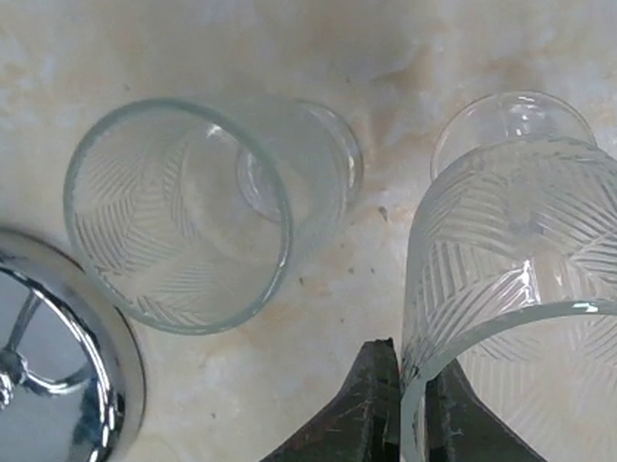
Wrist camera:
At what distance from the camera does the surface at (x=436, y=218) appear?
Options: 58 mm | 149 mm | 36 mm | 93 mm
149 mm
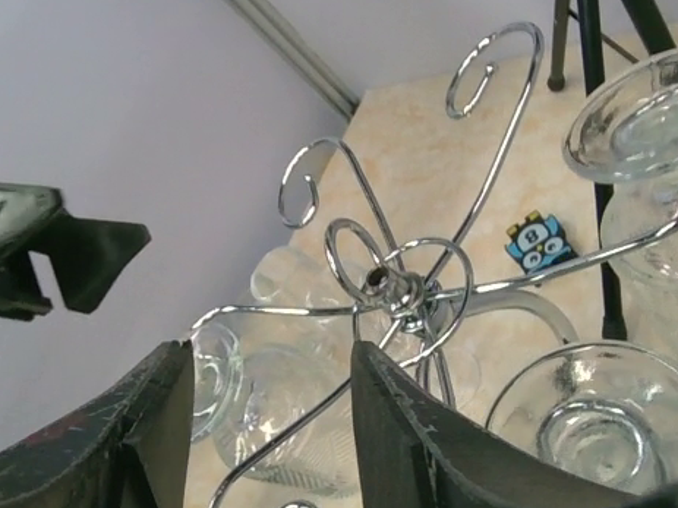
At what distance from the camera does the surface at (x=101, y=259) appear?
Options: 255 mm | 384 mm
384 mm
